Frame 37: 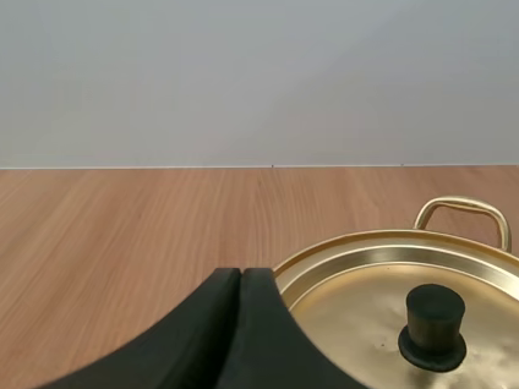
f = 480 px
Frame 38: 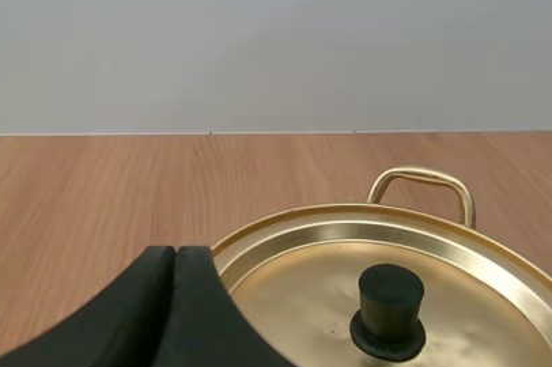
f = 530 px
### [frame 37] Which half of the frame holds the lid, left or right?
right

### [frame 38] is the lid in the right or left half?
right

